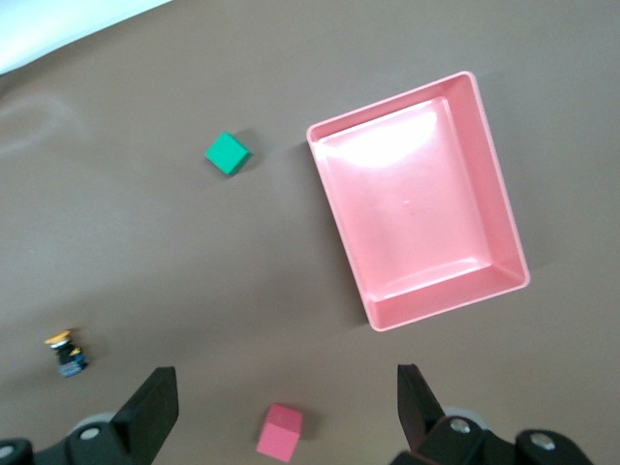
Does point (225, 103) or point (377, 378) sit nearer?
point (225, 103)

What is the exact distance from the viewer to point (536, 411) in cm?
67.8

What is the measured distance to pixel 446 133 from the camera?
609mm

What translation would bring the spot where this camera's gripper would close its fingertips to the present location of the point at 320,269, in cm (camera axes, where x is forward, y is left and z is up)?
(49.3, -2.4, -0.3)

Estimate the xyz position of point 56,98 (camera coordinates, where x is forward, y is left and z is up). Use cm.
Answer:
(63.2, 43.6, 23.1)

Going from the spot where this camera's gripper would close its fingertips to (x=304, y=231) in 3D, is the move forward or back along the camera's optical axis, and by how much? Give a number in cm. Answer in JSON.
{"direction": "forward", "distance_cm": 48.4}

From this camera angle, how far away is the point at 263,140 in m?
0.628

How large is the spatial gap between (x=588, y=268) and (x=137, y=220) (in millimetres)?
786

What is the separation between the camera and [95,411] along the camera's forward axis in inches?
28.35

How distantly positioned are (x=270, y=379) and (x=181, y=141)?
0.453 m

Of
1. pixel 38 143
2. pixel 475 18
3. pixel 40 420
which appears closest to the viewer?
pixel 475 18

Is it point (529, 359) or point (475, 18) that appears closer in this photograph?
point (475, 18)

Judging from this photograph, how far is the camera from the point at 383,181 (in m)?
0.627

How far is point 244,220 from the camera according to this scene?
650 millimetres

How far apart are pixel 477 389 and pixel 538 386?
0.356ft

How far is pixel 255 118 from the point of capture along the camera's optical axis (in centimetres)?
62.2

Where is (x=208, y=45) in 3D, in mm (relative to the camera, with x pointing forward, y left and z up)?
(607, 169, 308)

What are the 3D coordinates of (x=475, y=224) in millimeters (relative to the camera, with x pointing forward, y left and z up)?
(630, -274, 16)

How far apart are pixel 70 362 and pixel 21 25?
1.901 feet

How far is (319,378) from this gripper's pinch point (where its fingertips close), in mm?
564

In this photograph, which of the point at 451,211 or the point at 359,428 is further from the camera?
the point at 359,428

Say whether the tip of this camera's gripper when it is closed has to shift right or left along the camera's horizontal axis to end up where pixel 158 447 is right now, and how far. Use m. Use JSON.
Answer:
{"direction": "left", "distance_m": 0.043}

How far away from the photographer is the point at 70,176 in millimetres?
652

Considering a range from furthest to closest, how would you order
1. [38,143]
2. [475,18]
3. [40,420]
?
[40,420]
[38,143]
[475,18]

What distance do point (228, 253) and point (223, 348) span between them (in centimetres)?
17.9

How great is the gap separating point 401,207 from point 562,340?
373 mm

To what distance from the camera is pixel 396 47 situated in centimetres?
59.4
